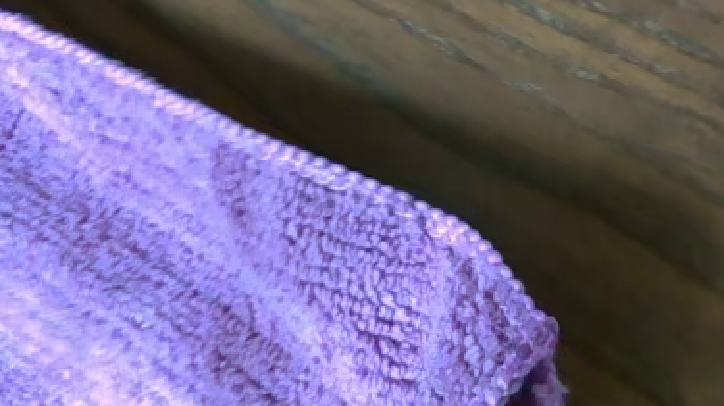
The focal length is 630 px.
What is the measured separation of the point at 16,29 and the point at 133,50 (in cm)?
2.5

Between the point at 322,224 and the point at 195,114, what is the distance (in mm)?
37

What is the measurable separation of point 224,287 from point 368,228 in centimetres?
3.7

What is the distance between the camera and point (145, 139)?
146 mm

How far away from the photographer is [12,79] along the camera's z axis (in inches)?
6.27

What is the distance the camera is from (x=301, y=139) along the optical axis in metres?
0.146

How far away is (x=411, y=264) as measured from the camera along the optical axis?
121 mm

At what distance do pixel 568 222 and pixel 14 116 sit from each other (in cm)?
13.2

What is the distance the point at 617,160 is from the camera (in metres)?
0.124

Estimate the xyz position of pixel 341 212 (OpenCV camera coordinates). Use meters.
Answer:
(-0.004, 0.002, 0.128)

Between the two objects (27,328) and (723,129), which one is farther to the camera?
(27,328)

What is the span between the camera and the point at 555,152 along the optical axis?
128 millimetres

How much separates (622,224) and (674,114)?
0.081 ft

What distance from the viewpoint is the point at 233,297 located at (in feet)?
0.458

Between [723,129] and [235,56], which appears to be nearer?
[723,129]

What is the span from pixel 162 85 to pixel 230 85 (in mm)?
18

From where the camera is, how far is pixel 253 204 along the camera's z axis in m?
0.136

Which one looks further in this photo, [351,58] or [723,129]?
[351,58]

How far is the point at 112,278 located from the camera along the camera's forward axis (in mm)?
148

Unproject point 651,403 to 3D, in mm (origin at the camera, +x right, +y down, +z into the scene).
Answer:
(58, 40, 117)

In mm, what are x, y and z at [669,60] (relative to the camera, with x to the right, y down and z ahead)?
(63, -29, 123)
